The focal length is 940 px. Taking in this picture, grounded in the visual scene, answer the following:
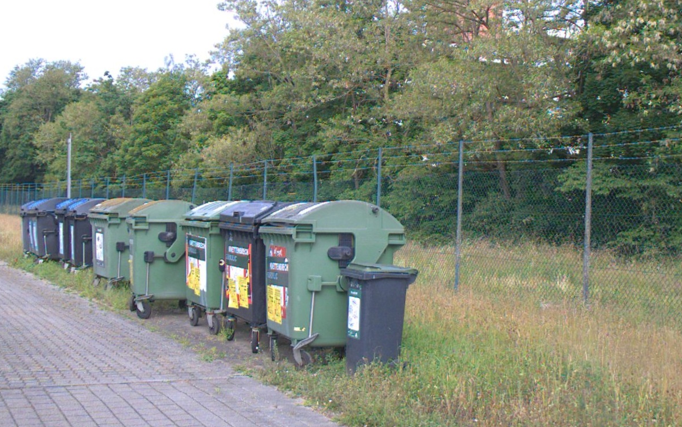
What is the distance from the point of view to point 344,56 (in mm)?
41843

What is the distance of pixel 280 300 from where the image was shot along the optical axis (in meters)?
8.52

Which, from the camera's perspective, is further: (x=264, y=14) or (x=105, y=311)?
(x=264, y=14)

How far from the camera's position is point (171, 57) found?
75716 millimetres

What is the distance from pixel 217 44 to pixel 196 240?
4185 centimetres

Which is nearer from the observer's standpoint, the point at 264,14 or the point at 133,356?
the point at 133,356

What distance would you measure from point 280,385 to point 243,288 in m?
2.18

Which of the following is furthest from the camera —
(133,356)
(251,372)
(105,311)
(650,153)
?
(650,153)

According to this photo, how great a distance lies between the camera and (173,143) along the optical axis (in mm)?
72257

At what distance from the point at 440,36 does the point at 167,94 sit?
38.0 meters

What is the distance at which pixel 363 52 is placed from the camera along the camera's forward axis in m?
42.7

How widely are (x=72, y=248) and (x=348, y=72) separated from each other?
105ft

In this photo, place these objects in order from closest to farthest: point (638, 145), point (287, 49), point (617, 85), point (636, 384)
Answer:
point (636, 384), point (638, 145), point (617, 85), point (287, 49)

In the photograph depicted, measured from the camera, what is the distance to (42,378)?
24.3ft

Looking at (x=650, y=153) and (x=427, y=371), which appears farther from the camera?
(x=650, y=153)

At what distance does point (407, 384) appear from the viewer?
6861mm

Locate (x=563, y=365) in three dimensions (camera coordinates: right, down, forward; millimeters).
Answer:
(1527, 990, 6443)

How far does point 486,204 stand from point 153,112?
1624 inches

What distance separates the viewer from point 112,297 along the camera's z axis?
13.4m

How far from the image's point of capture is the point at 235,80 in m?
62.3

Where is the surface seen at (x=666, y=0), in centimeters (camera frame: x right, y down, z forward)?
(903, -562, 2582)

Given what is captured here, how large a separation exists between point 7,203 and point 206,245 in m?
66.0

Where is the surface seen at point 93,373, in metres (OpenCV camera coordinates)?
(-2.04, 1.25, 7.74)
